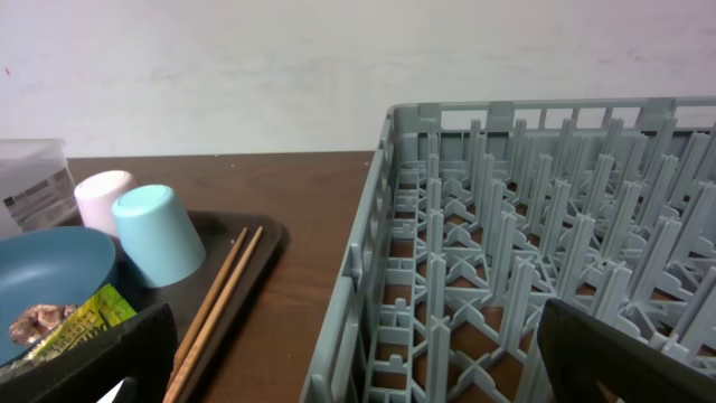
Along the approach vector, what's the offset from the TCP to the chopsticks located at [224, 296]?
Answer: 7.5 inches
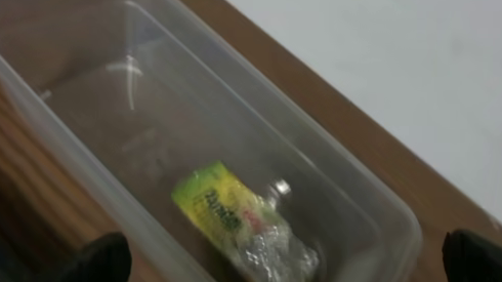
Along the approach vector, what's the offset from the TCP to the foil wrapper located at [235, 223]?
Answer: 5.3 inches
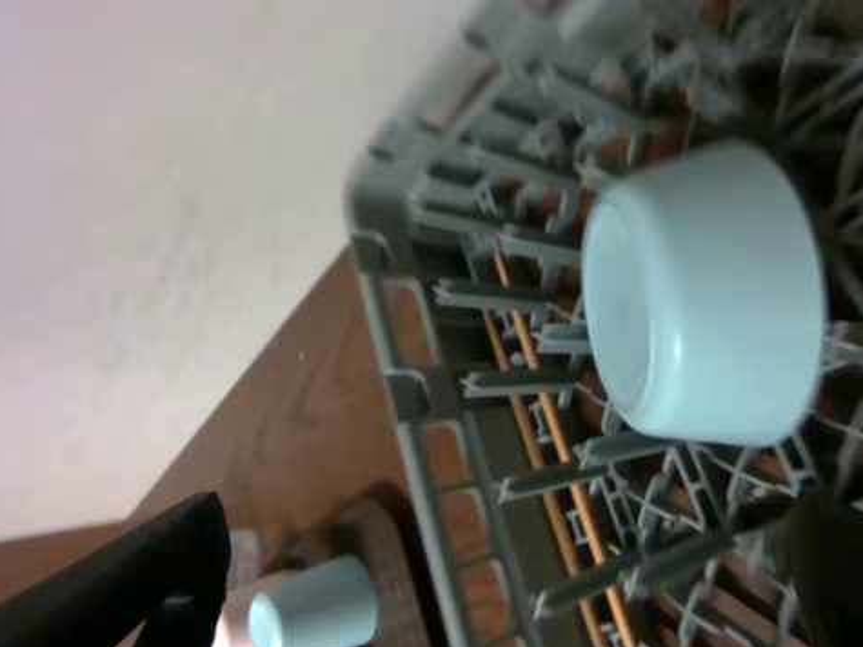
Along the approach vector, what's the offset from the TCP to the light blue bowl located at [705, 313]?
Answer: 3.8 inches
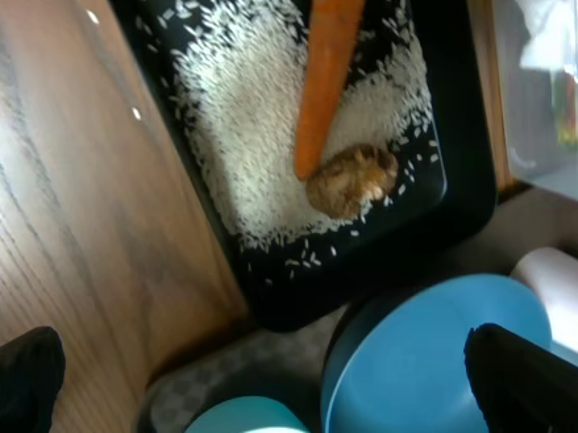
Along the approach vector, what's the offset from the TCP to the carrot located at [328, 57]?
Answer: 7.2 inches
